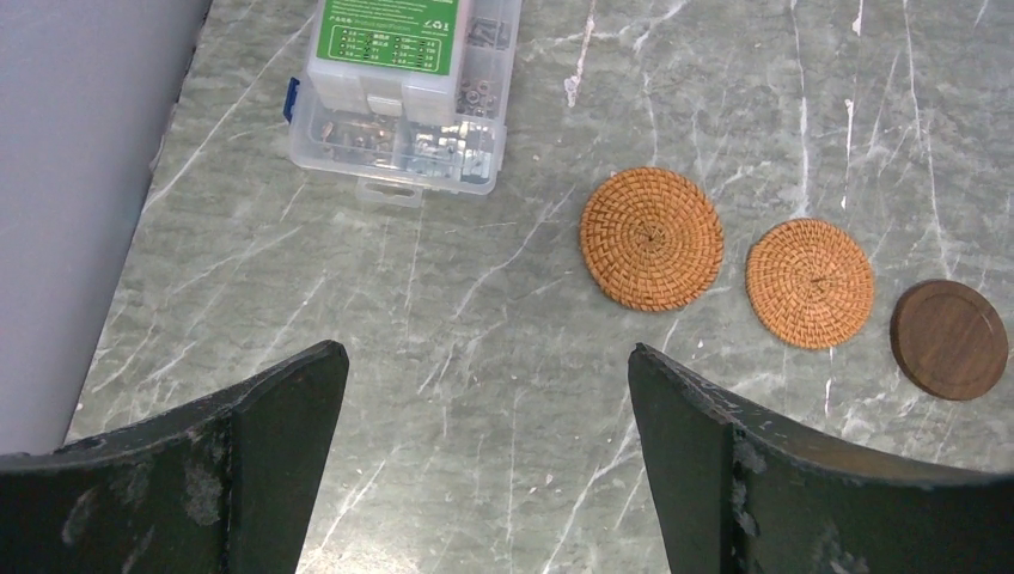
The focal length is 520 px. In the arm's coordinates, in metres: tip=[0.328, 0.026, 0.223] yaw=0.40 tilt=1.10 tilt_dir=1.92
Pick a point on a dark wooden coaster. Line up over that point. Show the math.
Dark wooden coaster: at (948, 335)
Going straight down, the gripper lands at: (464, 378)
Offset right in the image ≈ 0.361 m
Offset up in the image ≈ 0.037 m
Image right, in the arm's axes = (cos(yaw), sin(yaw)) = (cos(0.40), sin(0.40)) = (0.921, 0.389)
Image up, in the arm's axes = (-sin(yaw), cos(yaw)) = (-0.389, 0.921)
Move = offset right × image right + offset up × image up = 0.361 × (0.921, 0.389) + 0.037 × (-0.389, 0.921) = (0.318, 0.175) m
Target = tip + move = (0.328, 0.026) + (0.318, 0.175) = (0.646, 0.201) m
Length of the move = √(0.318² + 0.175²) = 0.363 m
Lined up to begin with (within 0.02 m)? 0.363 ≥ 0.02, so no
